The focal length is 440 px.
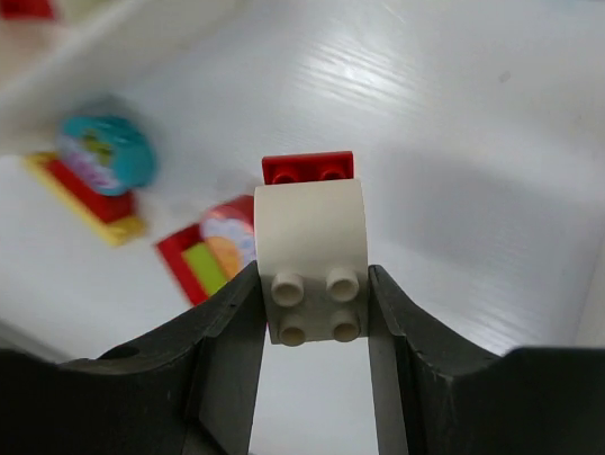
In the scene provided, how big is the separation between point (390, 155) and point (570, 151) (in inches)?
4.04

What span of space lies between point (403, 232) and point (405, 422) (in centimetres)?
22.8

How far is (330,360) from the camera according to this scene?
1.079 ft

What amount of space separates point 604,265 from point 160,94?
0.991ft

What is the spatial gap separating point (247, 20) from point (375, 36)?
0.083 m

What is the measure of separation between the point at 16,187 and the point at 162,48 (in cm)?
20.0

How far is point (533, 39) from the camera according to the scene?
228 mm

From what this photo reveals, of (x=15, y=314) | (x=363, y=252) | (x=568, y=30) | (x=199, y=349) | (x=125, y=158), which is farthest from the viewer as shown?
(x=15, y=314)

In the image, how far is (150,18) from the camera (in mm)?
225

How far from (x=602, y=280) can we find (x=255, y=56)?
9.64 inches

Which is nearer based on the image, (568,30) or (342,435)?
(568,30)

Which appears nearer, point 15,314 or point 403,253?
point 403,253

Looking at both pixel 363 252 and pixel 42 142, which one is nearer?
pixel 363 252

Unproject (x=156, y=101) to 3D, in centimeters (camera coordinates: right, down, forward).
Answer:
(-10.3, -8.9, 31.7)

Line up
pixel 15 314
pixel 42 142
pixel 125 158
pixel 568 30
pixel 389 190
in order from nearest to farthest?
1. pixel 568 30
2. pixel 389 190
3. pixel 125 158
4. pixel 42 142
5. pixel 15 314

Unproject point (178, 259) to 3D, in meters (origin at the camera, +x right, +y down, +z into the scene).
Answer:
(-0.085, 0.022, 0.310)

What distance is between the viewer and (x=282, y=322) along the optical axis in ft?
0.453

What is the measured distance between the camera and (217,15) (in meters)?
0.271

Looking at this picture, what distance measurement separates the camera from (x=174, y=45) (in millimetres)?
288

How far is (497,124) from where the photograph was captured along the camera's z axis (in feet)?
0.807

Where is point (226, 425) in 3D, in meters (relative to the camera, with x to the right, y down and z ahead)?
(-0.015, 0.040, 0.092)

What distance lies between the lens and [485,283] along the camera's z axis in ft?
0.898

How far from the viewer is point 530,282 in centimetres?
26.4
